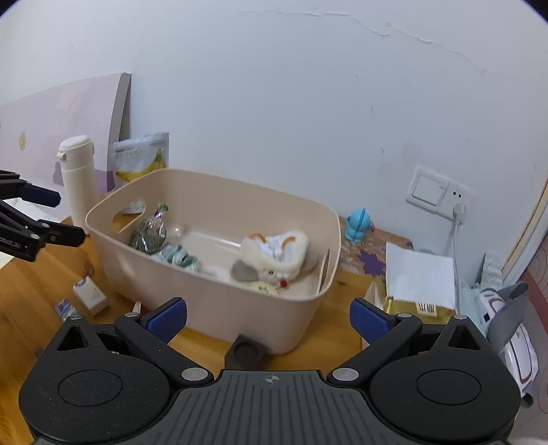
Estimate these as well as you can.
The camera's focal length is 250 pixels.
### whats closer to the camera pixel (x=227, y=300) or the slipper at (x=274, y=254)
pixel (x=227, y=300)

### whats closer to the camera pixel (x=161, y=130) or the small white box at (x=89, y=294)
small white box at (x=89, y=294)

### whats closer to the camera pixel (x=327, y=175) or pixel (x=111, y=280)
pixel (x=111, y=280)

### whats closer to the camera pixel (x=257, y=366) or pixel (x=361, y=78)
pixel (x=257, y=366)

